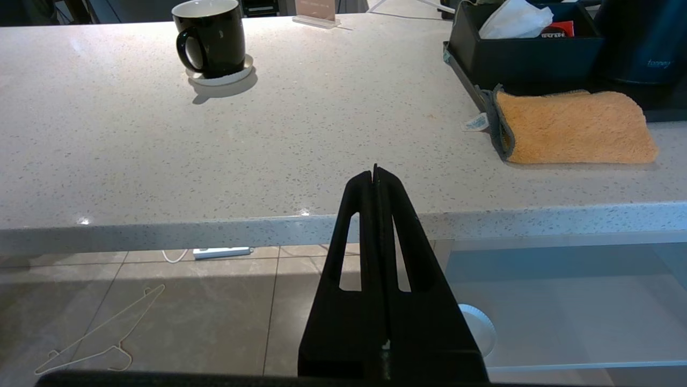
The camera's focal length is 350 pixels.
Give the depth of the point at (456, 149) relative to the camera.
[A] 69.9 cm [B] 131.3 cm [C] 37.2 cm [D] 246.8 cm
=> C
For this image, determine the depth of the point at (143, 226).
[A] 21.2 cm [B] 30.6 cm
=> B
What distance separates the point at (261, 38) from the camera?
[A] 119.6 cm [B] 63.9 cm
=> B
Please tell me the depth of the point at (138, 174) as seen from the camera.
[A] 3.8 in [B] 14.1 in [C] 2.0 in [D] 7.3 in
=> B
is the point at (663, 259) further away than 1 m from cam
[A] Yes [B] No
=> B
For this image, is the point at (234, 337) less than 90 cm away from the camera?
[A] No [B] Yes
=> A
